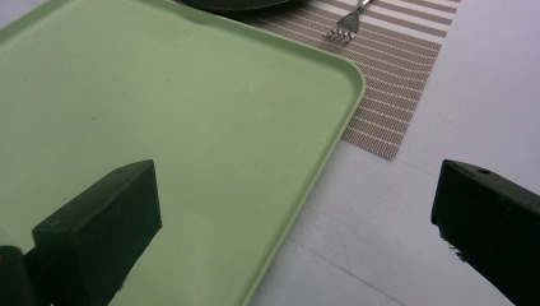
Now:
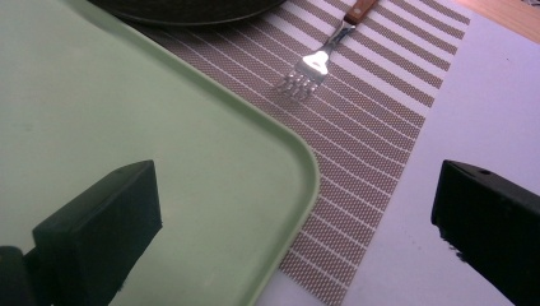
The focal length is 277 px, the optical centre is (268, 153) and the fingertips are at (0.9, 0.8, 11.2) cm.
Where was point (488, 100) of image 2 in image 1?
[494, 26]
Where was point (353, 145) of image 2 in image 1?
[386, 67]
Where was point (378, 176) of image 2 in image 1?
[410, 82]
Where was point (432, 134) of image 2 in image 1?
[449, 53]
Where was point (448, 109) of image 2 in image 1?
[460, 38]
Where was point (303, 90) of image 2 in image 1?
[345, 38]
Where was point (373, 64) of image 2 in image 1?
[394, 18]
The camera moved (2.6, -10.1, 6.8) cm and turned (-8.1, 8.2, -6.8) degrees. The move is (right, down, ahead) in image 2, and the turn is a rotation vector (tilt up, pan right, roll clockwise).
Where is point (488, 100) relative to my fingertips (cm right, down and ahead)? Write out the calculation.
Same point in image 1: (494, 26)
Lens distortion: small
Without the rotation = (494, 26) rotated by (8.1, -8.2, 6.8) degrees = (461, 17)
Disparity in y = 17 - 100 = -83 px
Pixels from centre = 17 - 153 = -136 px
Depth = (focal length * move down - pixels from centre * move ahead) / disparity = (277 * (-10.1) - (-136) * 6.8) / (-83) = (-2797.7 - (-924.8)) / (-83) = -1872.9 / (-83) = 22.6 cm
Right of the camera: about 18.1 cm
Down from the camera: about -4.4 cm
Offset = (right, down, depth) - fingertips = (18.1, -4.4, 22.6) - (0.9, 0.8, 11.2) = (17.2, -5.2, 11.4) cm
Between the fingers? no
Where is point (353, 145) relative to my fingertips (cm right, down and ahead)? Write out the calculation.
Same point in image 1: (386, 67)
Lens distortion: small
Without the rotation = (386, 67) rotated by (8.1, -8.2, 6.8) degrees = (358, 40)
Disparity in y = 40 - 145 = -105 px
Pixels from centre = 40 - 153 = -113 px
Depth = (focal length * move down - pixels from centre * move ahead) / disparity = (277 * (-10.1) - (-113) * 6.8) / (-105) = (-2797.7 - (-768.4)) / (-105) = -2029.3 / (-105) = 19.3 cm
Right of the camera = (x - centre x) * depth / focal length = (353 - 268) * 19.3 / 277 = 5.9 cm
Down from the camera = (y - centre y) * depth / focal length = (145 - 153) * 19.3 / 277 = -0.6 cm
Offset = (right, down, depth) - fingertips = (5.9, -0.6, 19.3) - (0.9, 0.8, 11.2) = (5.0, -1.4, 8.1) cm
Between the fingers? no
